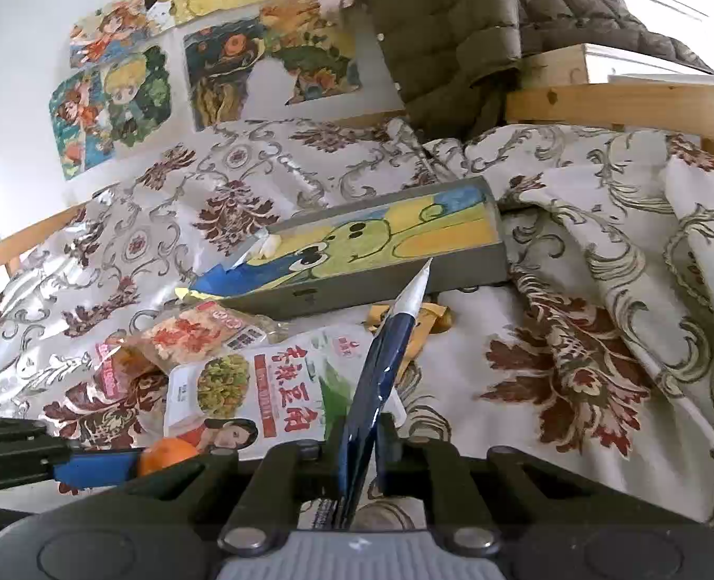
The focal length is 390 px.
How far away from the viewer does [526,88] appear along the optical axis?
566 millimetres

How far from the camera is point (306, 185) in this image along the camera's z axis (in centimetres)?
68.3

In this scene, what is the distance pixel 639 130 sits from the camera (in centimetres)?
31.8

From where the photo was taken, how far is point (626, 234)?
0.238 m

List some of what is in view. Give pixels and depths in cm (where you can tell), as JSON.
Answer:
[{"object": "orange", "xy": [167, 452], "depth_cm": 15.2}, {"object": "frog-painted tray", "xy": [398, 286]}]

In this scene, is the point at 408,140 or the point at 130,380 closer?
the point at 130,380

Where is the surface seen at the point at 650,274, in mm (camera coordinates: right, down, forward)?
(189, -15, 200)

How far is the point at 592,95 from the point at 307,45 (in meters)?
0.938

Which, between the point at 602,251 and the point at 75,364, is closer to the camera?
the point at 602,251

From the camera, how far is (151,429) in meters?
0.247

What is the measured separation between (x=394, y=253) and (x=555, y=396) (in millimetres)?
278

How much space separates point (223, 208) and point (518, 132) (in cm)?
51.3

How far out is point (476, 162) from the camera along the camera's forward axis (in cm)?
57.5

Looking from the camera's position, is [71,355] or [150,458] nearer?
[150,458]

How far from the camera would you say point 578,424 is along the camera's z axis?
5.95 inches

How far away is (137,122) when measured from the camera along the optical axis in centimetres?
107.2

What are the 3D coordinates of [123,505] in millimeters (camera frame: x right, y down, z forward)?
(-43, 38, 54)

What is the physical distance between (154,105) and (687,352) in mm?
1402
